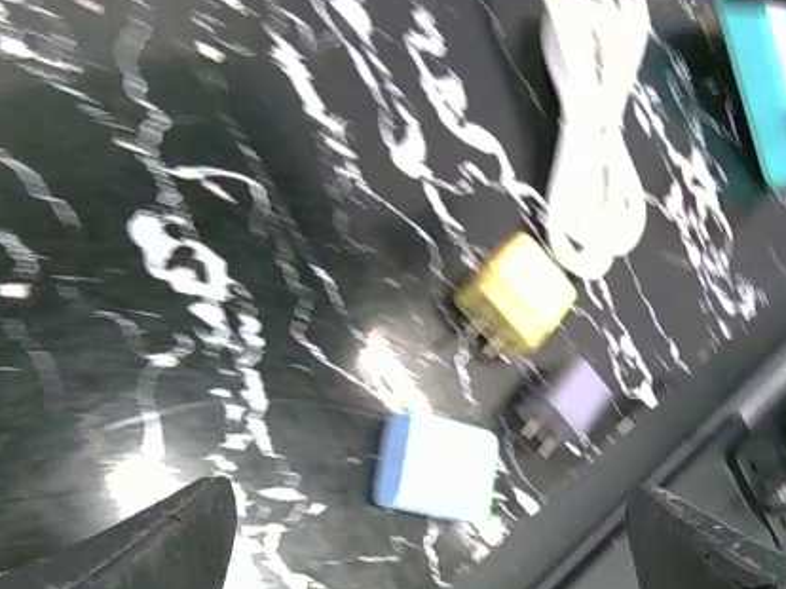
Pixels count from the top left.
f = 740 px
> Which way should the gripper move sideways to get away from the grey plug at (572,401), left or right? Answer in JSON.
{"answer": "left"}
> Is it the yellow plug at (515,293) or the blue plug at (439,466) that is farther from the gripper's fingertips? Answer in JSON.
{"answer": "yellow plug"}
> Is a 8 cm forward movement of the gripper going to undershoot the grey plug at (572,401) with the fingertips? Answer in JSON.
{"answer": true}
